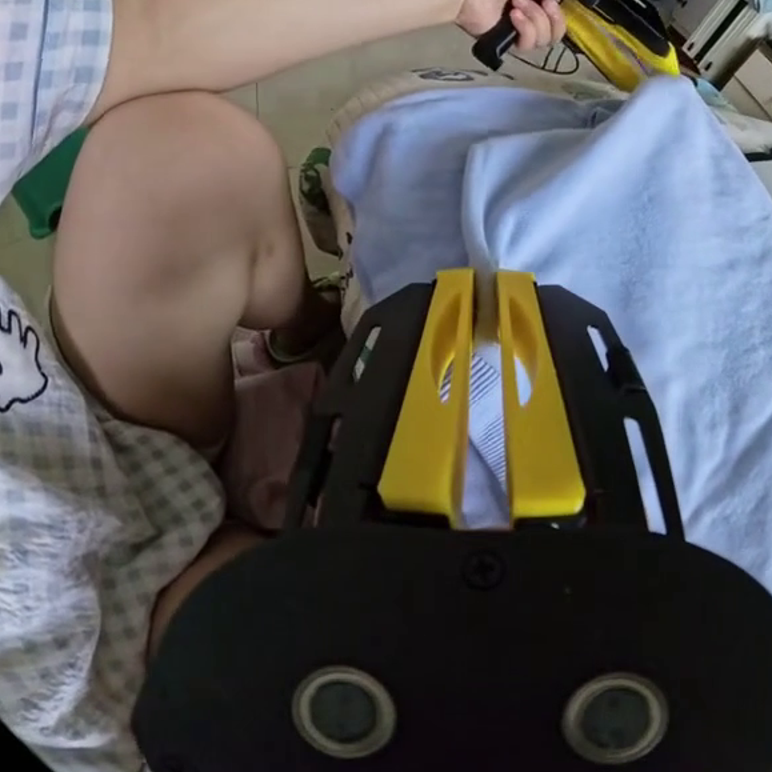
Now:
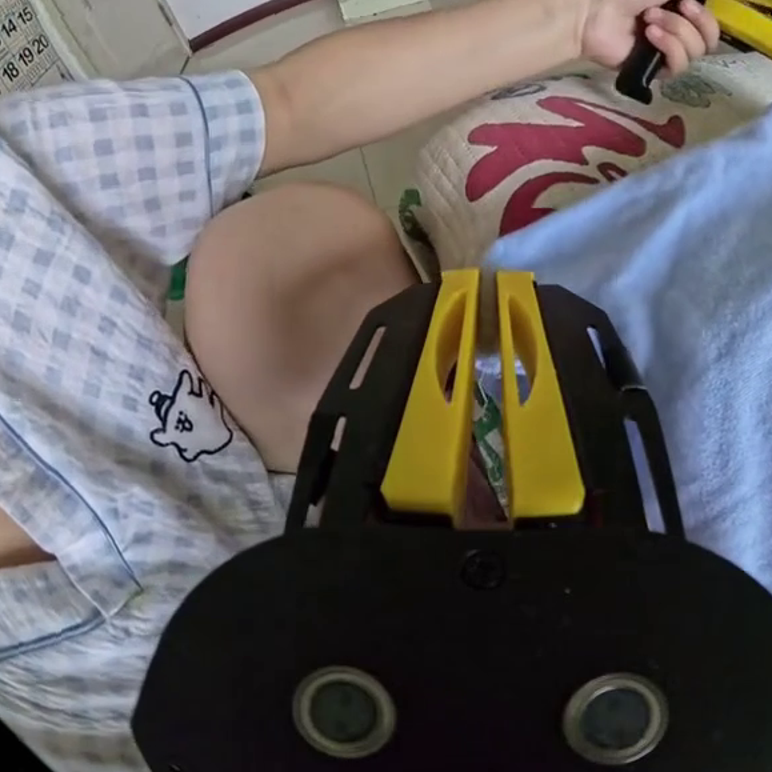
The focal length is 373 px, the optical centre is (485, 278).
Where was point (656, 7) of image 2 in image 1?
moved
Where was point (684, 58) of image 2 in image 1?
moved
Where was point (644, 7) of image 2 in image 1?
moved
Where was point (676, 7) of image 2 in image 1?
moved
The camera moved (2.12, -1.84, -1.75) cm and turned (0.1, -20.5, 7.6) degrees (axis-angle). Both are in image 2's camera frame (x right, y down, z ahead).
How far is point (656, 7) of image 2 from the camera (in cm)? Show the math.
Same point in image 1: it moved, so can't triangulate
Depth by eye ≈ 22.2 cm
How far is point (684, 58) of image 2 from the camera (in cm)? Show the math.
Same point in image 1: it moved, so can't triangulate
Depth by eye ≈ 22.9 cm
